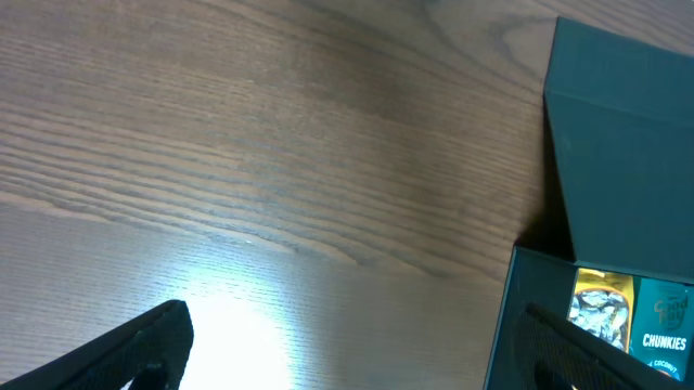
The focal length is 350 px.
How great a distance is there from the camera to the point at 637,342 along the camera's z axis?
1.123 ft

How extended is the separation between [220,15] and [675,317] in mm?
522

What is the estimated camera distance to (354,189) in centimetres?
33.4

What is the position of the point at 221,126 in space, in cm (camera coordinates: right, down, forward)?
(-11.2, -6.1, 30.9)

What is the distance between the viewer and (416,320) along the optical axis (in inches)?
13.96

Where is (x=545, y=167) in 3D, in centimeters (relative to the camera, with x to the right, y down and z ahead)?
(20.7, -3.0, 37.0)

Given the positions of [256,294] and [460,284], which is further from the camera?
[460,284]

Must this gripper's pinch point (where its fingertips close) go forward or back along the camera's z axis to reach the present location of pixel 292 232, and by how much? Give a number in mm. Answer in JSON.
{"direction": "forward", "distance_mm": 231}

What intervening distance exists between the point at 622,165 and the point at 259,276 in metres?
0.370

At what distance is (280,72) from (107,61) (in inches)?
5.55

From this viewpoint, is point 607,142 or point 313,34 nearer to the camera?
point 313,34

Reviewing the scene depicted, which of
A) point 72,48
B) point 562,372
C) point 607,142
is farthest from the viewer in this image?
point 607,142

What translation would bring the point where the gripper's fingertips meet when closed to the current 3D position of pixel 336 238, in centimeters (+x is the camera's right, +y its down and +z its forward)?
(-1.1, 0.7, 23.9)

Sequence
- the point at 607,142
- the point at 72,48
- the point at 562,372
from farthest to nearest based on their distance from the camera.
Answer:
the point at 607,142 → the point at 72,48 → the point at 562,372

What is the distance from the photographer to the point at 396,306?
0.349 metres

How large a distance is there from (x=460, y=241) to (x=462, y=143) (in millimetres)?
98

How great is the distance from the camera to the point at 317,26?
318 millimetres

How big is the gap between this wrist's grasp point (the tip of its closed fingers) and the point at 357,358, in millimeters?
280

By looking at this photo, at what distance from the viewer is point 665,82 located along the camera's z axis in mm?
390

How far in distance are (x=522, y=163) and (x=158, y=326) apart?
0.366 m

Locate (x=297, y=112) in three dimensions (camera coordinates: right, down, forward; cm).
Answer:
(-4.7, -7.6, 32.0)

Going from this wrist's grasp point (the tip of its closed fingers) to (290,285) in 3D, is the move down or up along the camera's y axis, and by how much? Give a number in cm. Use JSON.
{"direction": "down", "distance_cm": 5.0}

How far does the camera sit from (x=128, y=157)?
0.297 meters

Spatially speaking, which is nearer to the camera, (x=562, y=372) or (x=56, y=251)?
(x=562, y=372)

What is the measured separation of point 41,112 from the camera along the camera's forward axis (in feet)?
0.928

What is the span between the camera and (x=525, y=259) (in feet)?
1.162

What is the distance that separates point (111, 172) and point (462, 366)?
1.259ft
